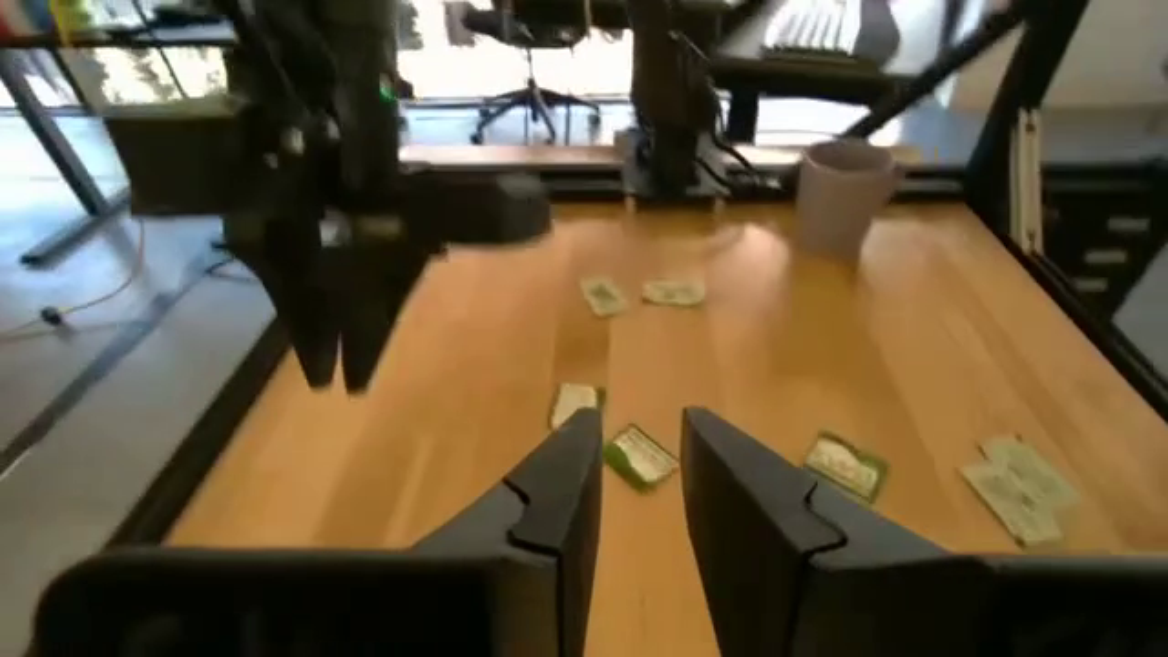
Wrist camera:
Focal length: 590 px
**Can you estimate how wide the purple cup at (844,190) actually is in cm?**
8.5

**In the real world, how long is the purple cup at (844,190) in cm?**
12.6

